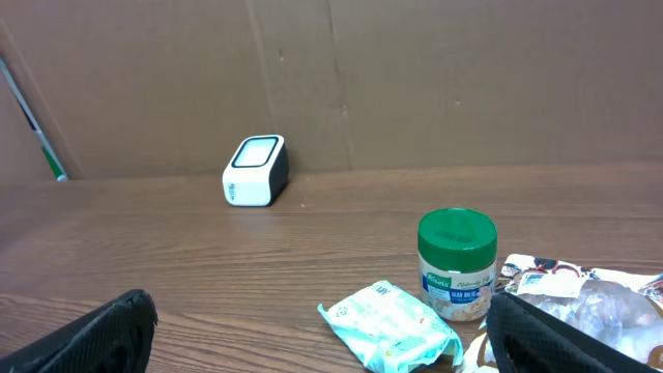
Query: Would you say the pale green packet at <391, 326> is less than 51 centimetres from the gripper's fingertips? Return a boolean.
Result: True
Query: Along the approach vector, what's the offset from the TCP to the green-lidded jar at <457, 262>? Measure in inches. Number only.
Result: 6.0
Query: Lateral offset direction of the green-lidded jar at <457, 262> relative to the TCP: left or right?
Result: right
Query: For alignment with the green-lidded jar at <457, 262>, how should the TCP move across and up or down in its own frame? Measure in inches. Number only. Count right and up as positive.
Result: [4.1, -3.9]
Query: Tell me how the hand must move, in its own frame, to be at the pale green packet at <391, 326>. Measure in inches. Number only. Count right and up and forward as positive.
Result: [2.0, -6.0, 5.3]
